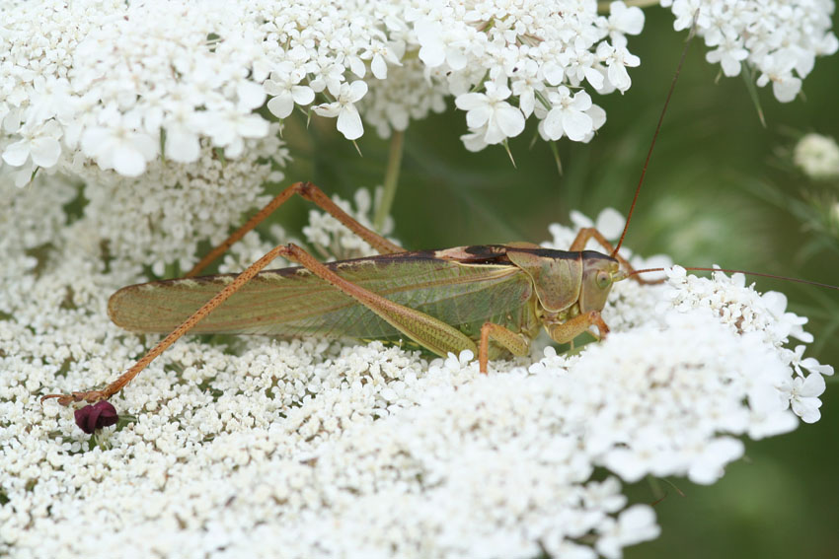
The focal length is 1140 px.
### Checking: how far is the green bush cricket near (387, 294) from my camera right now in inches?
3.5 in

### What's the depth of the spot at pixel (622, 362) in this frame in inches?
2.7 in

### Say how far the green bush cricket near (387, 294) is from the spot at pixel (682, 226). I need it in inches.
1.3 in

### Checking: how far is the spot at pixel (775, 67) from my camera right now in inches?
3.5 in

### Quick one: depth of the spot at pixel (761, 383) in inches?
2.7 in

